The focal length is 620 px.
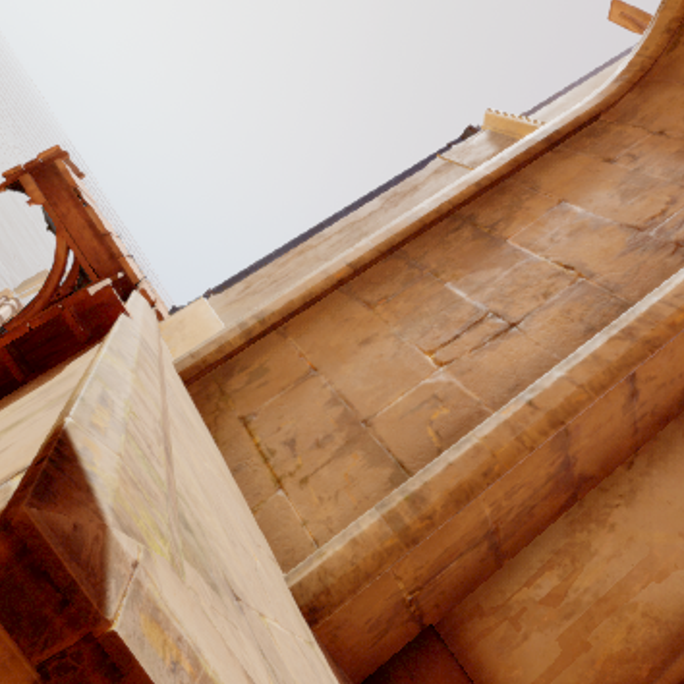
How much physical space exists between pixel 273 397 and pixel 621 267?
9.30ft

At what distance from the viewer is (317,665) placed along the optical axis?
2.91 metres

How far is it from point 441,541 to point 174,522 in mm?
2450

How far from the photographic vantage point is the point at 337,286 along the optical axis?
5601mm

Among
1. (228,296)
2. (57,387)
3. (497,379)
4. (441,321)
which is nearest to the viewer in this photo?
(57,387)

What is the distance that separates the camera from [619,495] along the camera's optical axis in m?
4.32

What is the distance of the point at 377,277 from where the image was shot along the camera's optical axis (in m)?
5.56

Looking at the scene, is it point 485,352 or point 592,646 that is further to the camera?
point 485,352

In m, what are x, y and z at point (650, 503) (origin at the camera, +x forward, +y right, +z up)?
(4.21, 2.02, -1.02)

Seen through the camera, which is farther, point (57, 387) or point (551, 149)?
point (551, 149)

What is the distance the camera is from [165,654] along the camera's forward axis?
1038mm

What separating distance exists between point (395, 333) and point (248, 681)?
12.3 ft

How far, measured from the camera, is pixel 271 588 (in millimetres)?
2962

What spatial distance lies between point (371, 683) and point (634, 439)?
232cm

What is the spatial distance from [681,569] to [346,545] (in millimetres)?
2019

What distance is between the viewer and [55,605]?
37.2 inches

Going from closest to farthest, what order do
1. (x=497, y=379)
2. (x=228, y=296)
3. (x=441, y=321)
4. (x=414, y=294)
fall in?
(x=497, y=379), (x=441, y=321), (x=414, y=294), (x=228, y=296)

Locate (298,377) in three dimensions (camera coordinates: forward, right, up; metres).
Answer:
(4.98, -0.34, -0.25)

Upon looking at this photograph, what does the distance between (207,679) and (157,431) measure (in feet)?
3.52

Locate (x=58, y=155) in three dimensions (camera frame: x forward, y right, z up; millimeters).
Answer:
(6230, -2942, 1963)

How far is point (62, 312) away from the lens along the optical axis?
11.4ft

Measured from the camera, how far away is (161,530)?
137 centimetres

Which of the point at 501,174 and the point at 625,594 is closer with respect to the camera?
the point at 625,594
